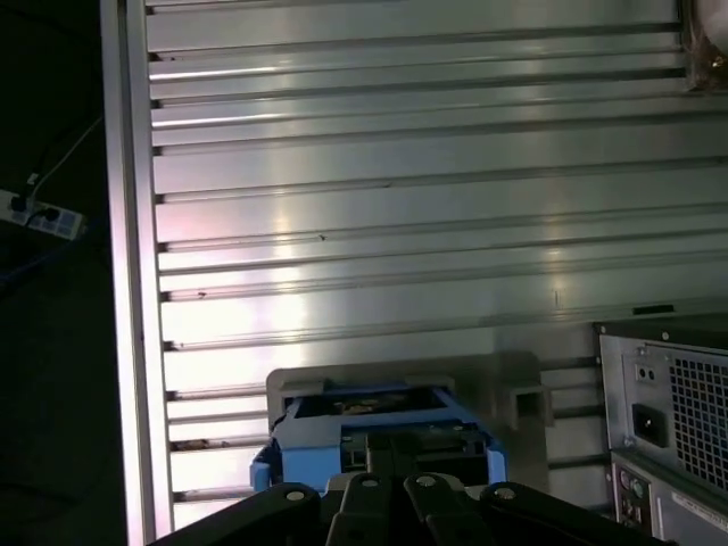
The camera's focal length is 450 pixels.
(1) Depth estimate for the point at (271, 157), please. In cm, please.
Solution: about 36.9 centimetres
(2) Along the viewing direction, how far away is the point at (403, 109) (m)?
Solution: about 0.373 metres
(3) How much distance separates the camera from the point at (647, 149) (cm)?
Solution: about 37.4 centimetres
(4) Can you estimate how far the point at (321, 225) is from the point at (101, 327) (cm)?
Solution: about 104.5 centimetres
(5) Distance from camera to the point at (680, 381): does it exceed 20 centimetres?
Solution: yes
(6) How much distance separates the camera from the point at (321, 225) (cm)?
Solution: about 36.8 centimetres
